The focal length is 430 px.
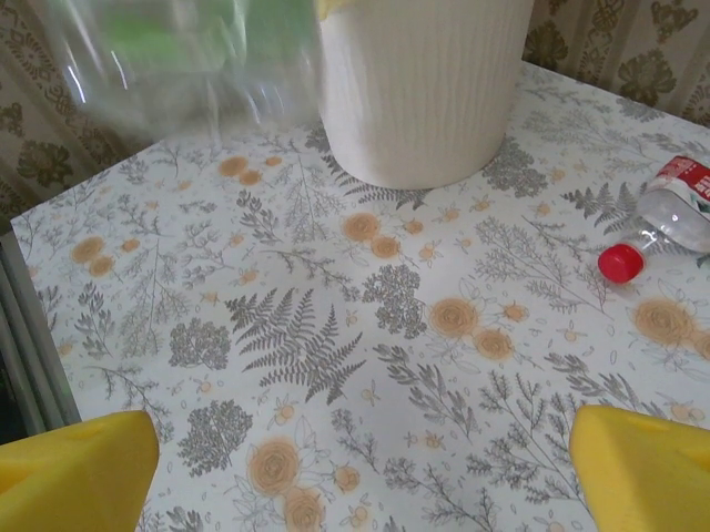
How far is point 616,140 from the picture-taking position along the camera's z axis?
1.652 ft

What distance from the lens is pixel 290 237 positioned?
0.48 metres

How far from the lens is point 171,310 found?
44.0cm

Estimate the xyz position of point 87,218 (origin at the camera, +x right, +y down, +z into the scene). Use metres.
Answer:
(-0.348, -0.060, 0.550)

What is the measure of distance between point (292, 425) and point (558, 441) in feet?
0.67

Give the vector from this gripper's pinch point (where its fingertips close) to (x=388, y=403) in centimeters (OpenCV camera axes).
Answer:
(2.4, 7.6, 25.7)

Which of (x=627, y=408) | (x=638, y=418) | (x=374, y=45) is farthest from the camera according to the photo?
(x=374, y=45)

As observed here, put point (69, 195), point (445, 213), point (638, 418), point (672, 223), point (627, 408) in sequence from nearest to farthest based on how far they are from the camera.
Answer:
point (638, 418) < point (627, 408) < point (672, 223) < point (445, 213) < point (69, 195)

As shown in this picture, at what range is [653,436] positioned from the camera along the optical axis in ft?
0.24

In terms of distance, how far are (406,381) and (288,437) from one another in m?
0.10

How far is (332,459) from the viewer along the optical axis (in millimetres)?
330

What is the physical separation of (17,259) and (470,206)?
0.55 m

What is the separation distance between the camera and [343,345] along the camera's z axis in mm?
389

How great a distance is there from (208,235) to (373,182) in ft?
0.66

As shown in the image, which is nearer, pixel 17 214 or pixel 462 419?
pixel 462 419

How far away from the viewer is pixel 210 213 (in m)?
0.52

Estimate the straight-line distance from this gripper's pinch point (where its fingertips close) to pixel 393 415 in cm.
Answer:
26.6

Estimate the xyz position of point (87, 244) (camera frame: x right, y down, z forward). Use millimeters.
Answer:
(-329, -26, 520)

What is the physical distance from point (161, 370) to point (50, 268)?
22.8 cm

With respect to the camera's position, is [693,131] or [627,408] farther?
[693,131]

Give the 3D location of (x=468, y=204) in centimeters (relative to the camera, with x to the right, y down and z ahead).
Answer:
(12.1, -6.7, 47.3)

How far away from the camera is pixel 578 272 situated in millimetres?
401

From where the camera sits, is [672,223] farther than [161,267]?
No

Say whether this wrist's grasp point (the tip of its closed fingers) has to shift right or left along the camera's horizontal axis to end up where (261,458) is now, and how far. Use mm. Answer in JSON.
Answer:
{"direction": "left", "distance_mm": 77}

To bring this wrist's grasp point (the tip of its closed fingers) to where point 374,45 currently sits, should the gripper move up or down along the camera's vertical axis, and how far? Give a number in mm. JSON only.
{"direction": "up", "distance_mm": 217}

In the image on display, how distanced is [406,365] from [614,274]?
193mm

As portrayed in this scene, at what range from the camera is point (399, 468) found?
0.32 m
